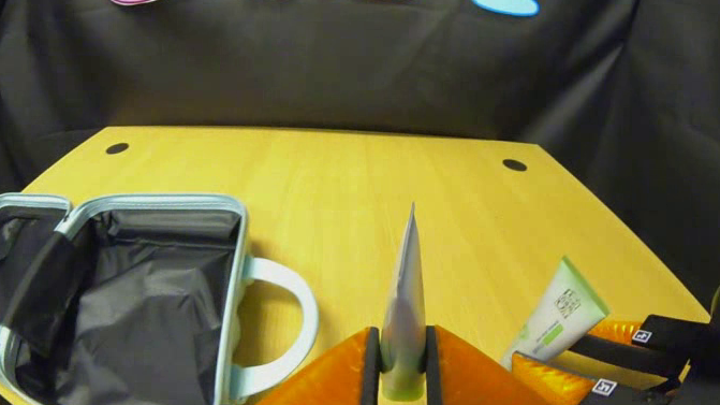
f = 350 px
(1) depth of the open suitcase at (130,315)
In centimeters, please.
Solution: That's 25.8 centimetres.
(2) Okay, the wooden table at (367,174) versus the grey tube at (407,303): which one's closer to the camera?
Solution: Pretty sure it's the grey tube.
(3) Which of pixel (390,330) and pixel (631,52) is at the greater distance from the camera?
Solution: I'd go with pixel (631,52).
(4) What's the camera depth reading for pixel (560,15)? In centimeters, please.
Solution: About 56.9 centimetres.
